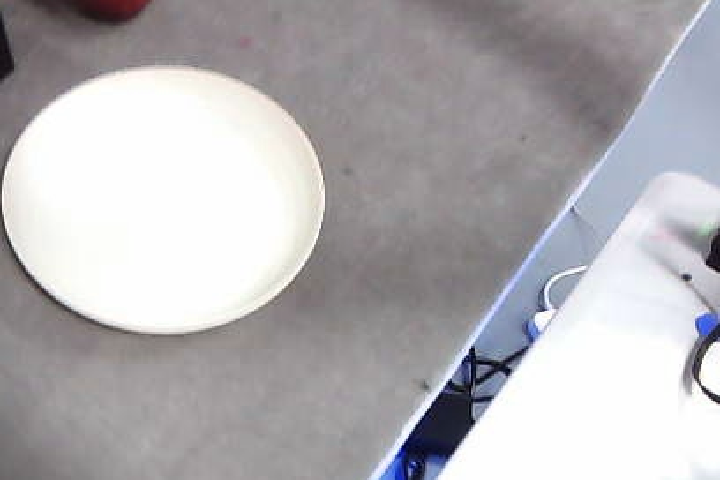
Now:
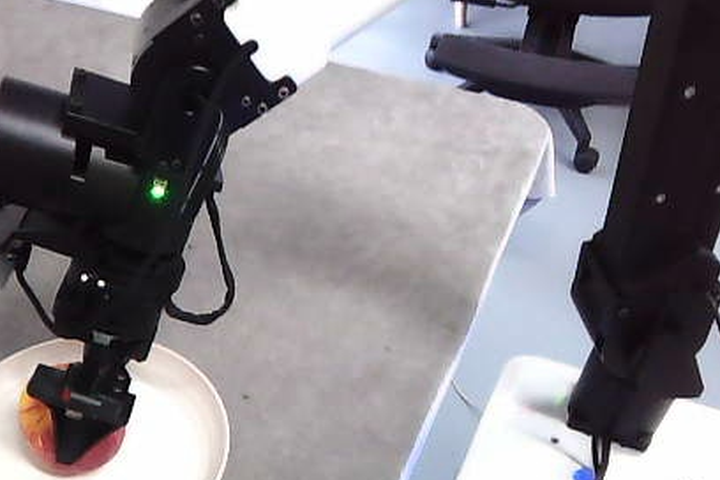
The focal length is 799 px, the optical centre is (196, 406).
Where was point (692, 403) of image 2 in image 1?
out of view
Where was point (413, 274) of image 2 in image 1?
[574, 50]
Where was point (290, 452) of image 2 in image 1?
[385, 243]
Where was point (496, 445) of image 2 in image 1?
[620, 271]
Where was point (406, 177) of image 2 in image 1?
out of view
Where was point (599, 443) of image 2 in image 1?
out of view
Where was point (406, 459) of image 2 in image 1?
[514, 271]
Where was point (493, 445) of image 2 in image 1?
[616, 270]
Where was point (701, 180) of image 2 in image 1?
out of view
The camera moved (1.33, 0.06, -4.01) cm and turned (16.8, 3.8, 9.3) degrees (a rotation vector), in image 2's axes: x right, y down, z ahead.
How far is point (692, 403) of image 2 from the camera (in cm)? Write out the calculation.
Match in image 1: out of view, so can't triangulate
Depth by eye ~ 58.7 cm
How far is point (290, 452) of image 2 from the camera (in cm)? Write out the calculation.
Match in image 1: (385, 243)
Lens distortion: small
With the camera's turn undone = (385, 243) rotated by (-16.8, -3.8, -9.3) degrees = (317, 456)
Parallax in x = 317 - 290 = 27 px
Pixels from centre = 317 - 196 = 121 px
Depth = (focal length * move right - pixels from centre * move ahead) / parallax = (799 * 1.33 - 121 * (-4.01)) / 27 = (1062.67 - (-485.21)) / 27 = 1547.88 / 27 = 57.3 cm
